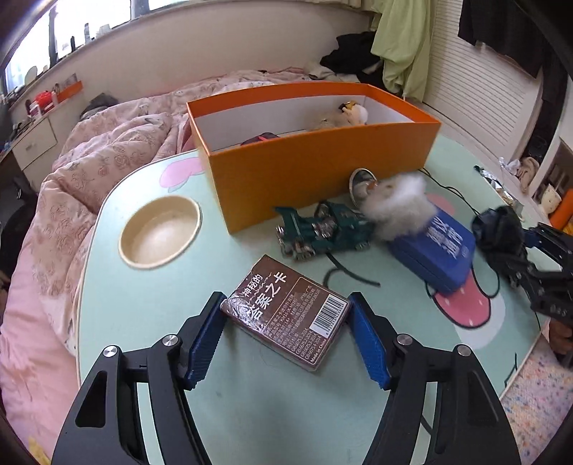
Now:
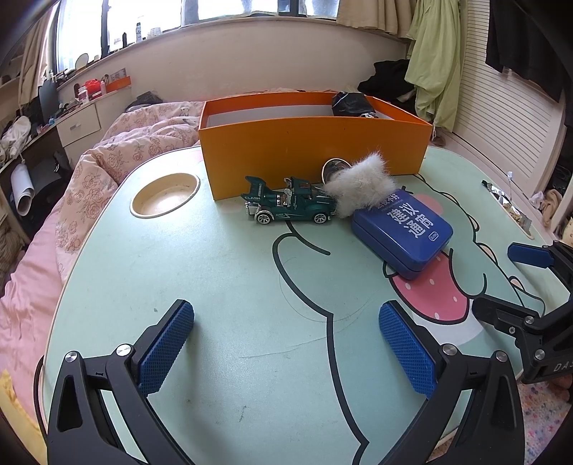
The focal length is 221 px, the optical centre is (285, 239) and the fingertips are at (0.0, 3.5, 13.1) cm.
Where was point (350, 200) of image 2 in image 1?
[397, 229]
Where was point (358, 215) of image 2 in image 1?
[403, 241]
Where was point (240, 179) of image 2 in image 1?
[259, 206]
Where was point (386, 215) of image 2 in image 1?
[426, 237]
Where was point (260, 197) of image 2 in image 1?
[299, 234]
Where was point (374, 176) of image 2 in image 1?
[421, 204]
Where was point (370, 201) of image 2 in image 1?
[416, 228]
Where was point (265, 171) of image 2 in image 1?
[287, 194]
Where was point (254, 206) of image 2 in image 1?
[291, 243]
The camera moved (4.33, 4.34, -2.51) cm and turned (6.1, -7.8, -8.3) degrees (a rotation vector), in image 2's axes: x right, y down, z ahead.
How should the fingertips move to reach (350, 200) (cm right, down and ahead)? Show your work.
In image 1: (397, 229)
Lens distortion: too large to triangulate
Depth ~ 13.8 cm
Right of the camera ~ 4.3 cm
Down from the camera ~ -2.5 cm
Offset = (right, down, depth) - fingertips = (4.3, -2.5, 13.8) - (0.0, 3.5, 13.1) = (4.3, -6.0, 0.7) cm
Would the fingertips close on that exact spot? no
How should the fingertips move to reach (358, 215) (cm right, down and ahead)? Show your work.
In image 1: (403, 241)
Lens distortion: too large to triangulate
Depth ~ 14.3 cm
Right of the camera ~ 4.9 cm
Down from the camera ~ -1.6 cm
Offset = (right, down, depth) - fingertips = (4.9, -1.6, 14.3) - (0.0, 3.5, 13.1) = (4.9, -5.1, 1.2) cm
Would the fingertips close on that exact spot? no
